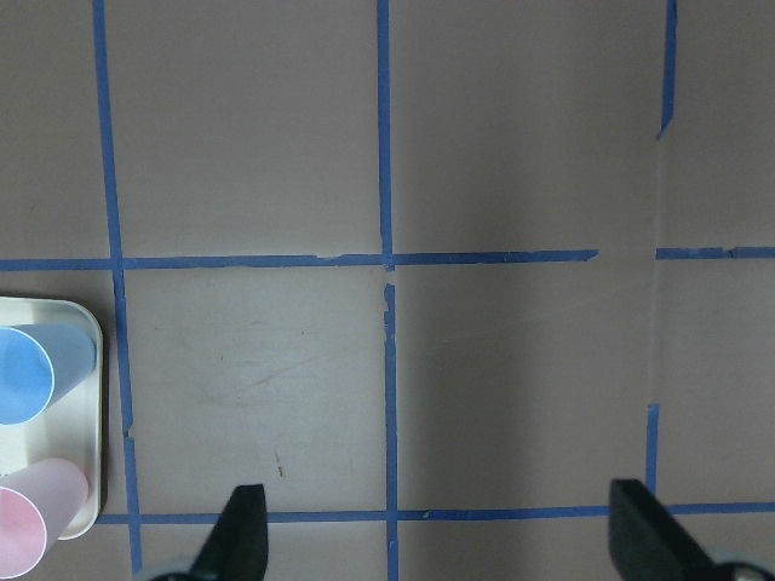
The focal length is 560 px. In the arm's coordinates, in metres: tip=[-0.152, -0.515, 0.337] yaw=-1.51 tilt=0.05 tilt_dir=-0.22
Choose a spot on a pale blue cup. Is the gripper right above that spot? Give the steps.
Pale blue cup: at (52, 345)
Going straight down, the gripper lands at: (403, 329)
Offset right in the picture ≈ -0.273 m
Offset up in the picture ≈ 0.003 m
Picture right, in the arm's axes = (cos(yaw), sin(yaw)) = (cos(-1.51), sin(-1.51)) = (0.061, -0.998)
Picture up, in the arm's axes = (-sin(yaw), cos(yaw)) = (0.998, 0.061)
Move = offset right * picture right + offset up * picture up = -0.273 * (0.061, -0.998) + 0.003 * (0.998, 0.061) = (-0.014, 0.273) m
Target = tip + move = (-0.152, -0.515) + (-0.014, 0.273) = (-0.166, -0.242) m
Distance to move = sqrt((-0.014)^2 + 0.273^2) = 0.273 m
Lined up (within 0.02 m)? 0.273 >= 0.02, so no
